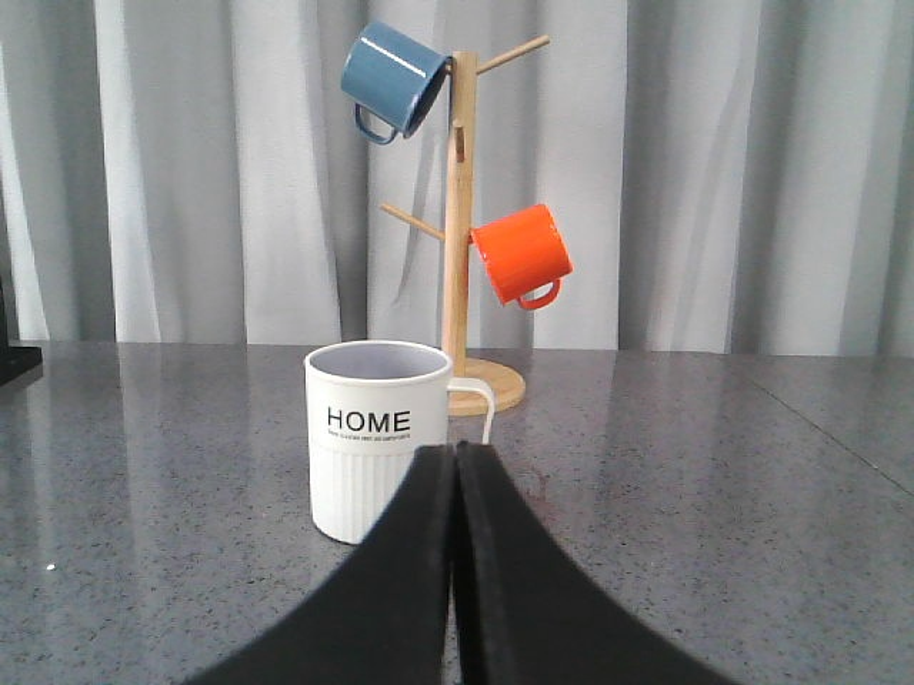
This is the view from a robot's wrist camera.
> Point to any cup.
(x=379, y=435)
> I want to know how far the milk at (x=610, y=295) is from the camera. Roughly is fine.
Milk not found
